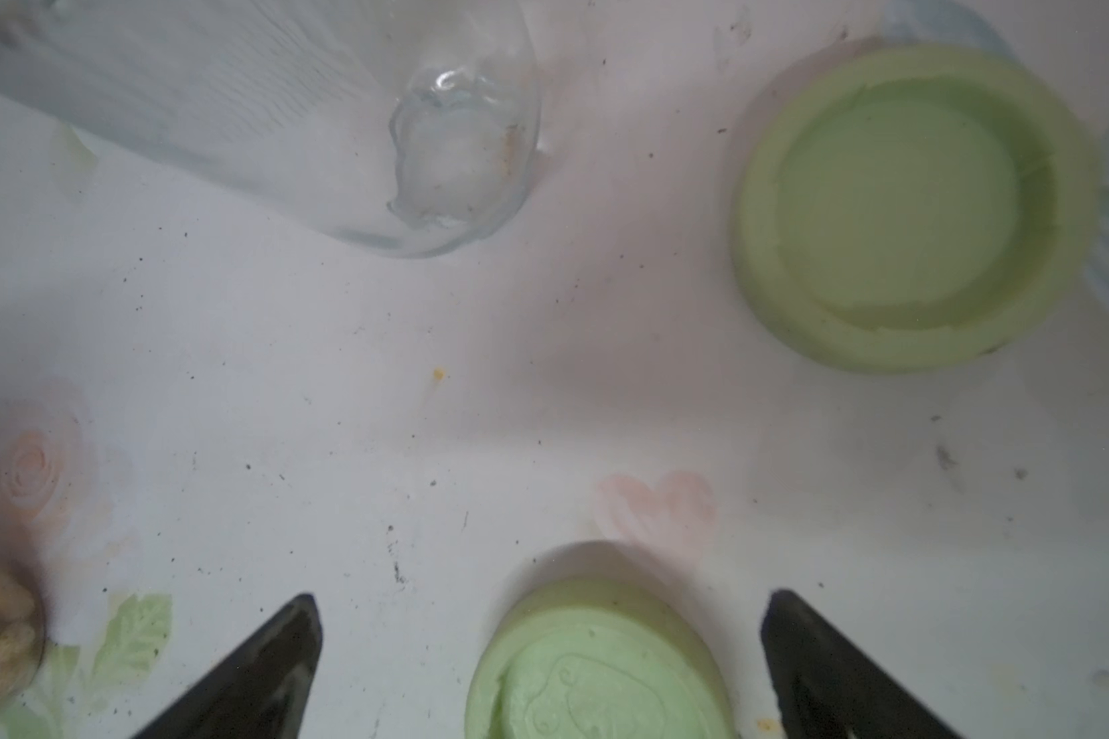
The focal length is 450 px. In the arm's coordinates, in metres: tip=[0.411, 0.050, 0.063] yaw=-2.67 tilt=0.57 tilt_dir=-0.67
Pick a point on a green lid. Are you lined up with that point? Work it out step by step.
Green lid: pixel (598, 667)
Spot straight below the gripper: (587, 530)
Error right in the image ≈ 0.005 m
Error up in the image ≈ -0.035 m
Image right, in the arm's axes = (cos(yaw), sin(yaw)) = (cos(-2.67), sin(-2.67)) = (-0.891, -0.454)
Image up, in the arm's axes = (-sin(yaw), cos(yaw)) = (0.454, -0.891)
Move = error right * image right + error up * image up = 0.005 * (-0.891, -0.454) + (-0.035) * (0.454, -0.891) = (-0.020, 0.029) m
Target = tip + move = (0.411, 0.050) + (-0.020, 0.029) = (0.391, 0.079) m
Distance to move = sqrt((-0.020)^2 + 0.029^2) = 0.035 m
Lined up (within 0.02 m)? 0.035 >= 0.02, so no
